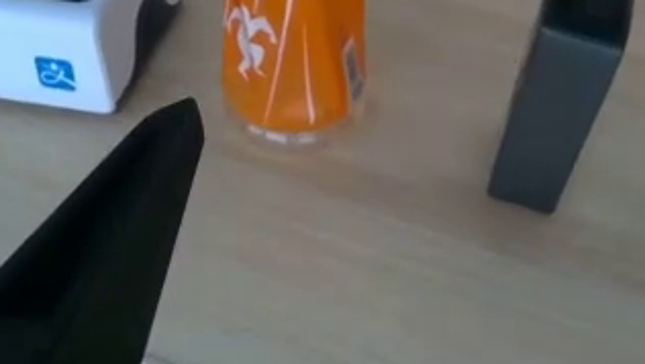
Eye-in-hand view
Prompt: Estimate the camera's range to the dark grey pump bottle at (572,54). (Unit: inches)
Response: ~9.1 in

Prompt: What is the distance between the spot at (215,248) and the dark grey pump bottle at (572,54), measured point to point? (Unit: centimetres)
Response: ~17.7 cm

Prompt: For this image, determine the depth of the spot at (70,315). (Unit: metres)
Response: ~0.080 m

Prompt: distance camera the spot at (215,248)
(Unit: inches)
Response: ~12.4 in

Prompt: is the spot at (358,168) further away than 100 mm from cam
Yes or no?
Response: yes

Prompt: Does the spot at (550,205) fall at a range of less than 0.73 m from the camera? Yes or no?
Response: yes

